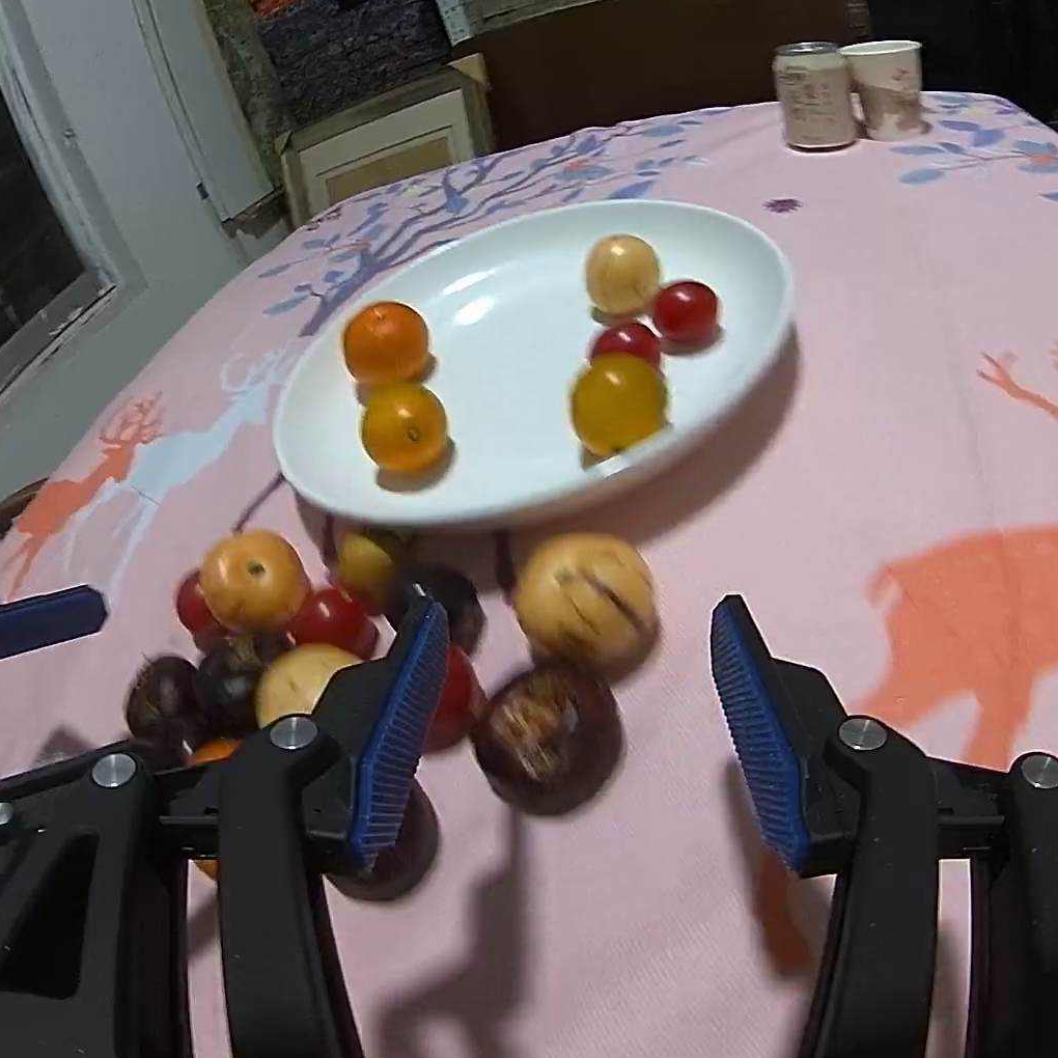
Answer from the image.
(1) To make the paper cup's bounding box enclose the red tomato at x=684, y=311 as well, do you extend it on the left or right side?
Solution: Left.
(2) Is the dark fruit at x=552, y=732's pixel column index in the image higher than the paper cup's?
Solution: No.
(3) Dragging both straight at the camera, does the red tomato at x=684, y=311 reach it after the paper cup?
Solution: No.
